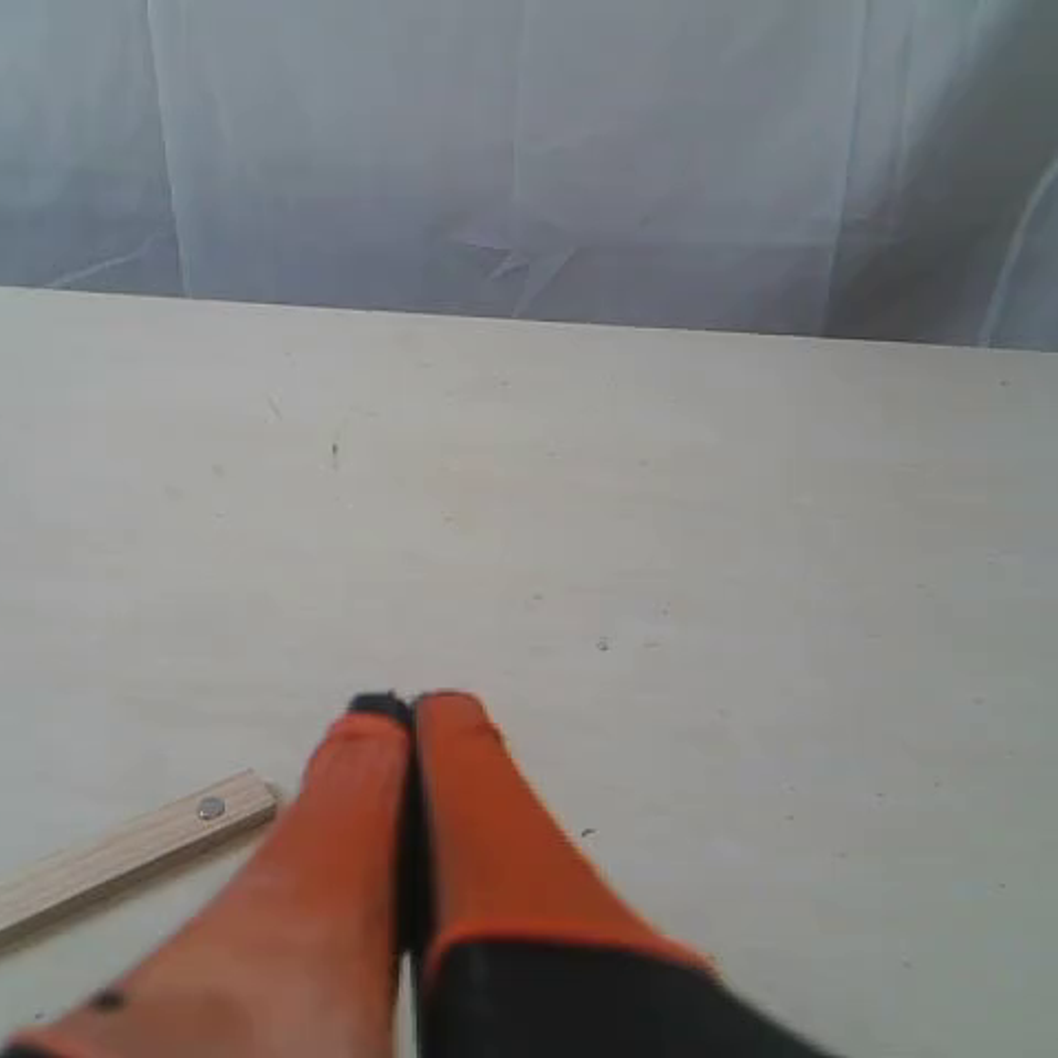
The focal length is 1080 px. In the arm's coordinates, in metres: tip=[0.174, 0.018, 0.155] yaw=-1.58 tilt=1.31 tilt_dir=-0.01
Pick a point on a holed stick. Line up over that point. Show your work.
Holed stick: pixel (87, 876)
Going straight down, the gripper lands: below the picture
Error right in the picture ≈ -0.094 m
Error up in the picture ≈ 0.115 m
Picture right, in the arm's axes = (cos(yaw), sin(yaw)) = (cos(-1.58), sin(-1.58)) = (-0.009, -1.000)
Picture up, in the arm's axes = (-sin(yaw), cos(yaw)) = (1.000, -0.009)
Move = error right × picture right + error up × picture up = -0.094 × (-0.009, -1.000) + 0.115 × (1.000, -0.009) = (0.116, 0.093) m
New position = tip + move = (0.174, 0.018) + (0.116, 0.093) = (0.290, 0.111) m
Distance to move = √(0.116² + 0.093²) = 0.149 m
Lined up before the move (within 0.02 m)? 0.149 ≥ 0.02, so no
